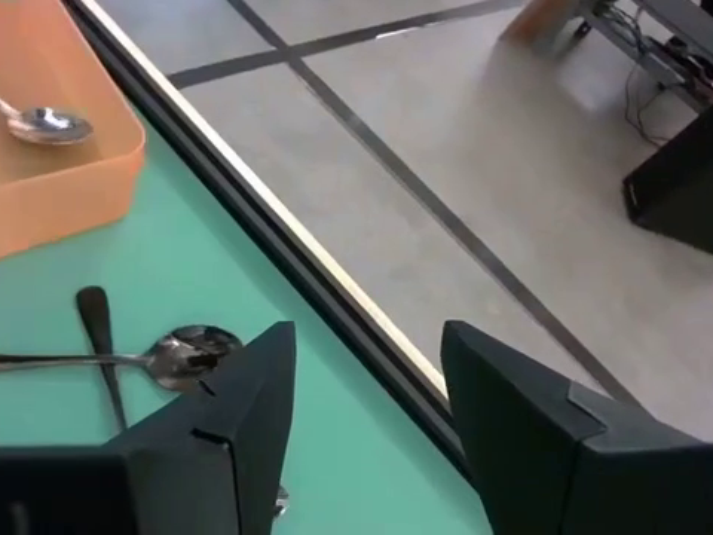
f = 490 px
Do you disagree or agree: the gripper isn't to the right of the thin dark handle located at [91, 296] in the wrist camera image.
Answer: disagree
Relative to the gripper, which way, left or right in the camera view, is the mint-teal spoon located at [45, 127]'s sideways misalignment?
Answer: left
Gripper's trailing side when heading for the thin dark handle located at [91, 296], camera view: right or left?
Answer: right
